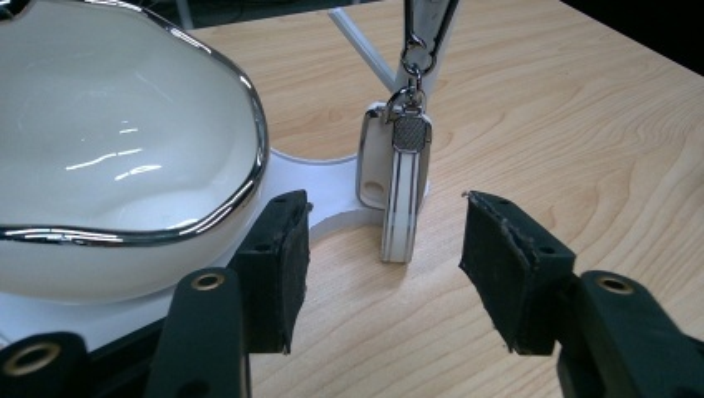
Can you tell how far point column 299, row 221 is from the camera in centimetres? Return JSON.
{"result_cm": 8.8}
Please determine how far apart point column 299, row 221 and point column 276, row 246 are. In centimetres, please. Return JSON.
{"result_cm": 1.4}
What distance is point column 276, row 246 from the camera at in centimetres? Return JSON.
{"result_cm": 7.5}
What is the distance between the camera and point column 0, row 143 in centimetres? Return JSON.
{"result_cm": 16.7}
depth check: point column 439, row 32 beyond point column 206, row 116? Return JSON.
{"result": false}
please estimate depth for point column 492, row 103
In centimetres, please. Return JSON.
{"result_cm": 33.4}
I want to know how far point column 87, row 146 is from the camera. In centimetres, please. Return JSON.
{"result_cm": 18.7}
